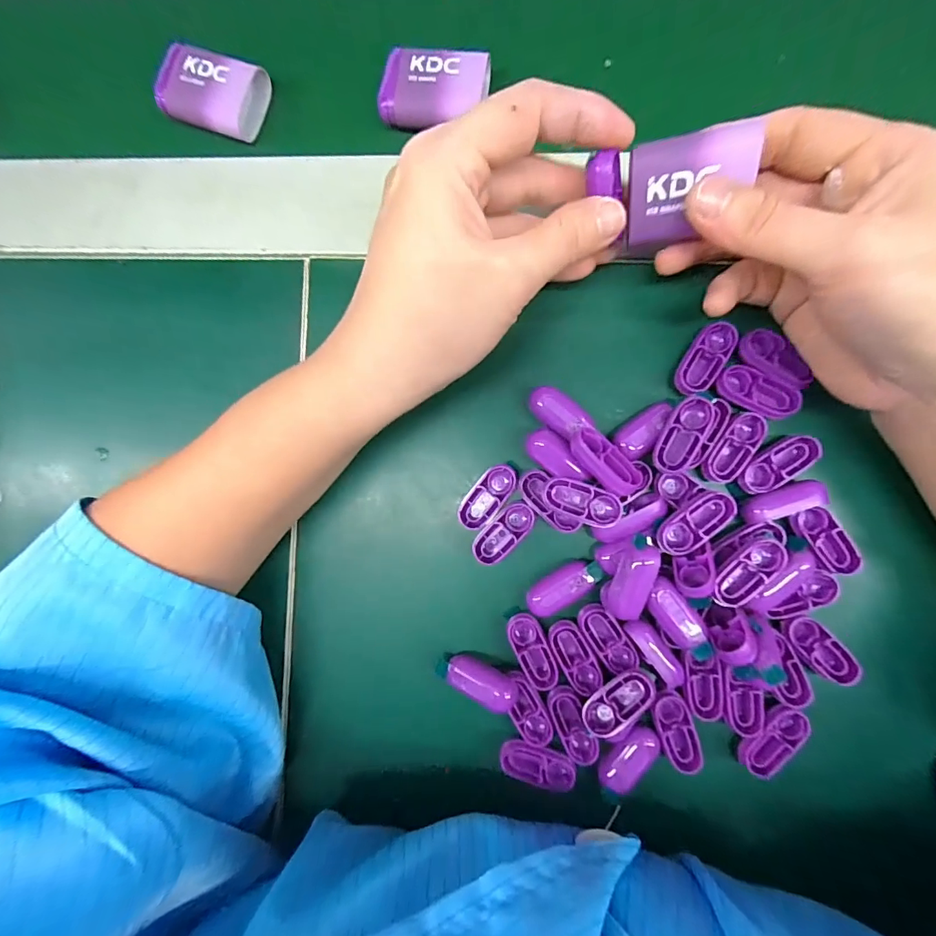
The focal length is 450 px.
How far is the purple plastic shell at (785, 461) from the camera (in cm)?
19.5
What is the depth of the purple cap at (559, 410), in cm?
20.1
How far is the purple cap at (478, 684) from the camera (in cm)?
19.9
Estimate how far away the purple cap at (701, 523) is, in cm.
19.1
